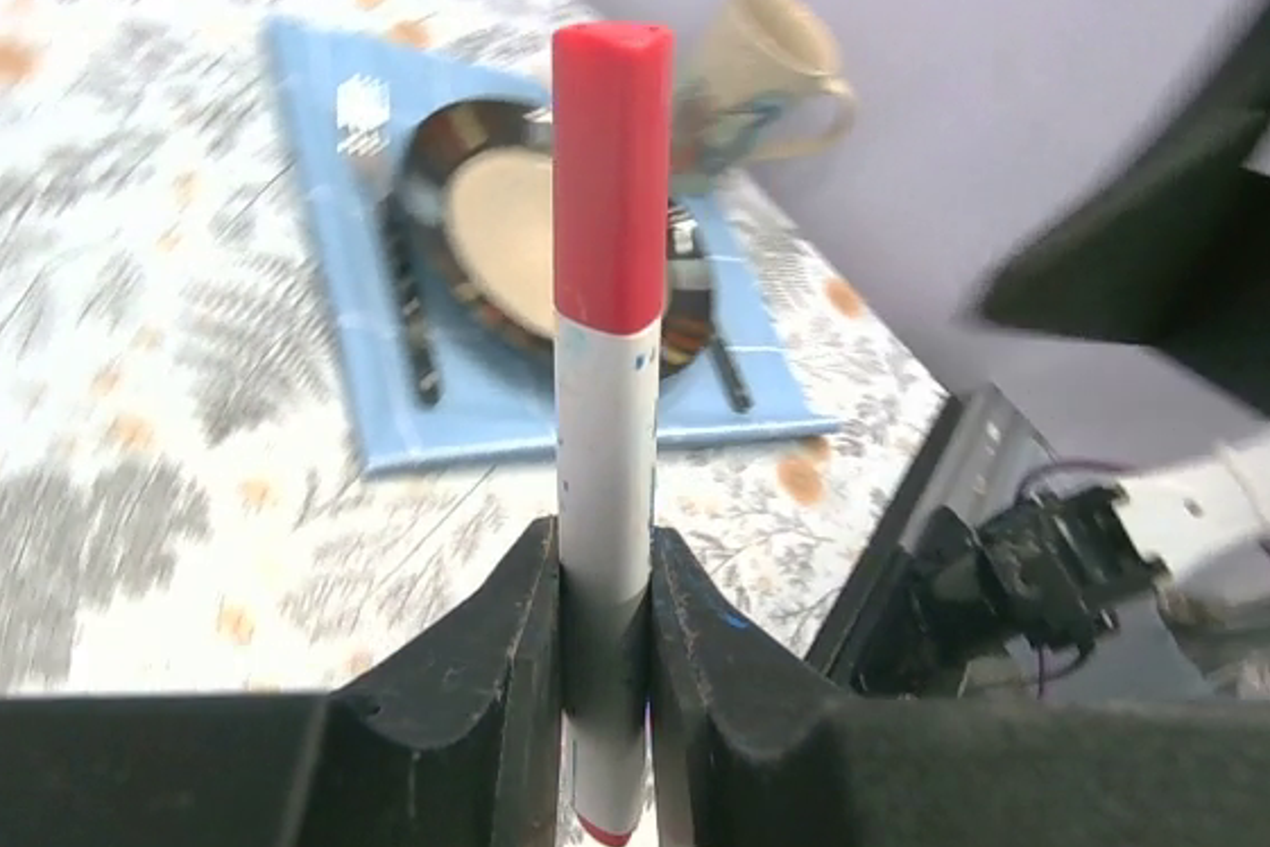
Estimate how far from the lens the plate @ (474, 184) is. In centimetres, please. It's roughly 57.3 centimetres from the lens.
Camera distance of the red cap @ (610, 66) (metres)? The camera is 0.087 metres from the red cap @ (610, 66).
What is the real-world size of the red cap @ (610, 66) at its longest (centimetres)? close to 3.2 centimetres
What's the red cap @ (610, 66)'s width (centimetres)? The red cap @ (610, 66): about 1.2 centimetres.
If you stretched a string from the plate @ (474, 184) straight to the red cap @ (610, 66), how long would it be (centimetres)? Roughly 51.0 centimetres.
